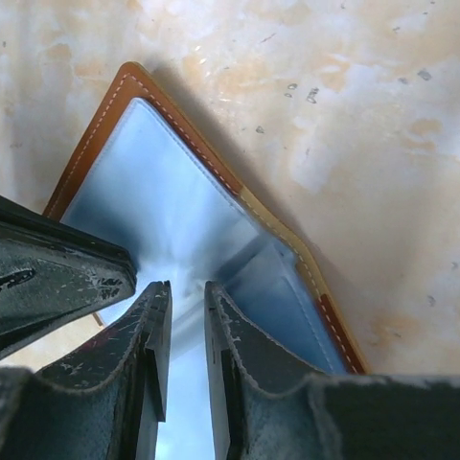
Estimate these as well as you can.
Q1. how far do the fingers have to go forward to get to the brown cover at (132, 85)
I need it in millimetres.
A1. 50 millimetres ahead.

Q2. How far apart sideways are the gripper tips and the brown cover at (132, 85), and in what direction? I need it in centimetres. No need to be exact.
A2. 2 centimetres left or so.

